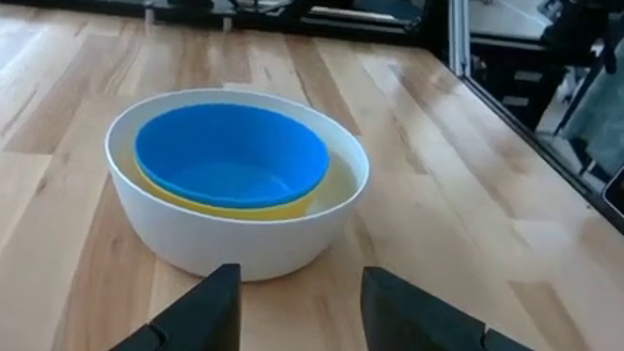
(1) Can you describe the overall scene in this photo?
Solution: A white bowl sits on a light wooden tabletop with a yellow bowl and a blue bowl nested inside it. Two dark gripper fingers reach in from the bottom edge. Dark framing and some blurry equipment are visible in the background.
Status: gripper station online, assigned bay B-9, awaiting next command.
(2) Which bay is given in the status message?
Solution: The assigned bay is B-9.
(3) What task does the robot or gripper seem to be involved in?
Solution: It seems to be nesting or unstacking bowls on a table.
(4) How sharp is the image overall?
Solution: Somewhat soft and slightly blurry
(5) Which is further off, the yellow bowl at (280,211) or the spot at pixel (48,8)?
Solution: the spot at pixel (48,8)
